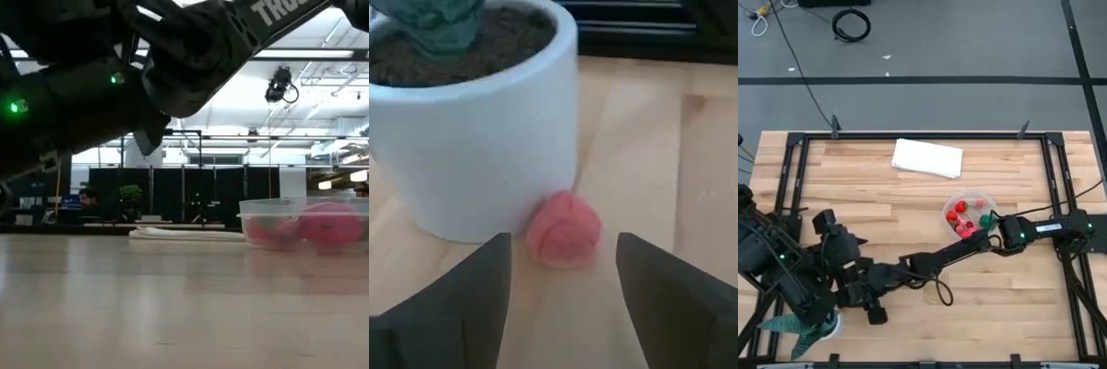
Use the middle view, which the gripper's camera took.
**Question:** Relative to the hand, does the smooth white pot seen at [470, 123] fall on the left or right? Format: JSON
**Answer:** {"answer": "left"}

